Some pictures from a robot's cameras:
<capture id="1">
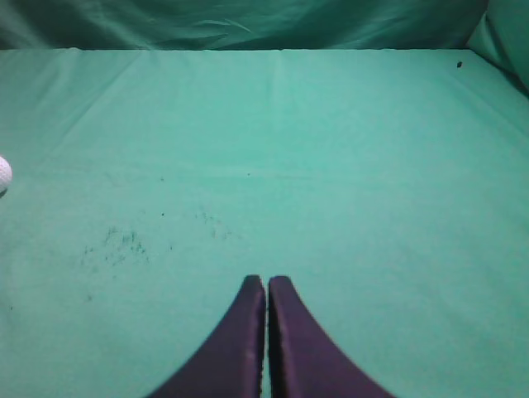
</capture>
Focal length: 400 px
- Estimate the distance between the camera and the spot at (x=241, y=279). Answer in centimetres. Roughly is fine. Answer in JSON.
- {"estimate_cm": 30}
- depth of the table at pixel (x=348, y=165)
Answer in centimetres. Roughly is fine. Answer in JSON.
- {"estimate_cm": 40}
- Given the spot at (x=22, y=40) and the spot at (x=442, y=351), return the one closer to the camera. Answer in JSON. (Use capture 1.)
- {"estimate": "spot at (x=442, y=351)"}
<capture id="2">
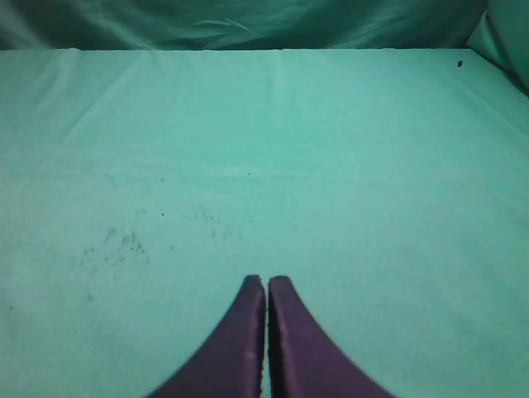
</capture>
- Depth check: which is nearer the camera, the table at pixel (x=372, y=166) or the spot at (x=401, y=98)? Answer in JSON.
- {"estimate": "table at pixel (x=372, y=166)"}
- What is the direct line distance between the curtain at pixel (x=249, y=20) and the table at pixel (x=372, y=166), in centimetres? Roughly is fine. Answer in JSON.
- {"estimate_cm": 40}
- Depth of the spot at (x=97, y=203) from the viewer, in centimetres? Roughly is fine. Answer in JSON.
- {"estimate_cm": 38}
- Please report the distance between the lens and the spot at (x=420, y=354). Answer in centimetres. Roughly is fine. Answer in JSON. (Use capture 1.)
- {"estimate_cm": 25}
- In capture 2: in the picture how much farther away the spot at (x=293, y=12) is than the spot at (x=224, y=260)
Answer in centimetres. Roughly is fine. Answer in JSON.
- {"estimate_cm": 34}
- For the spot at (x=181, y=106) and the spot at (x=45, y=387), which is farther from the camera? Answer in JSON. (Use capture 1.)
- {"estimate": "spot at (x=181, y=106)"}
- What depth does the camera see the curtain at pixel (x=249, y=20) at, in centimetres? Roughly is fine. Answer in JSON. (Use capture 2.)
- {"estimate_cm": 68}
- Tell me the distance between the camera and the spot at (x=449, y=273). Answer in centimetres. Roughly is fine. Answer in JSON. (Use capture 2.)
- {"estimate_cm": 29}
